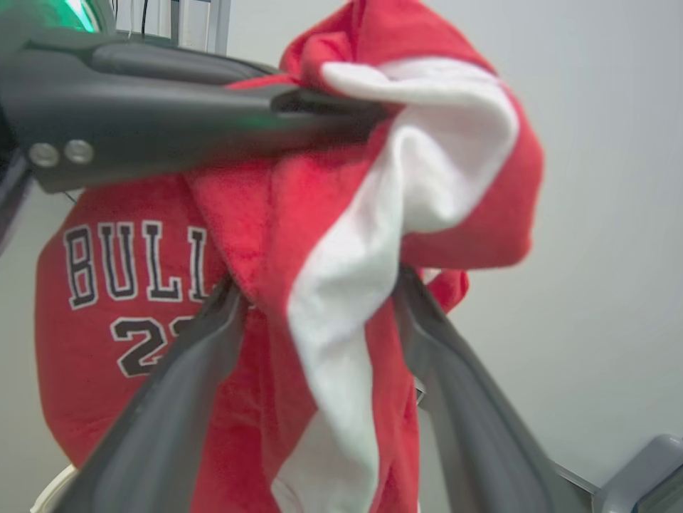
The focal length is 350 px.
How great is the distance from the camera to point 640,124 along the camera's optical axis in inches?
16.59

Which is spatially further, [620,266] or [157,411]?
[620,266]

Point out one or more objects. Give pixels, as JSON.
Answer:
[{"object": "garment", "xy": [328, 235]}]

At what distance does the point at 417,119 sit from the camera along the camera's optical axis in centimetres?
6.5

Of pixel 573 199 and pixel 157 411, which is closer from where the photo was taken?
pixel 157 411

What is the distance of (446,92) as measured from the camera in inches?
2.41

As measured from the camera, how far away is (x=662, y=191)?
431 millimetres

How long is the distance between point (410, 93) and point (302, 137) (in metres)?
0.024

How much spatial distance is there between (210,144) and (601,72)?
535mm

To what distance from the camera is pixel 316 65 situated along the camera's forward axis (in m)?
0.073

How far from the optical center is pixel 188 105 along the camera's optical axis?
0.065 m

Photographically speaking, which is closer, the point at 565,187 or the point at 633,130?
the point at 633,130

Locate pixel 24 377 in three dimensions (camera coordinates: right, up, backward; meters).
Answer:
(-0.567, -0.218, -0.575)

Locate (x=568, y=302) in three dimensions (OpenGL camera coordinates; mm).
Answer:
(335, -68, -525)

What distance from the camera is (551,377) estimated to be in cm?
57.2

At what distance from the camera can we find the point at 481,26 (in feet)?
1.542

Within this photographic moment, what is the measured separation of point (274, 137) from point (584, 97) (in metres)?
0.520
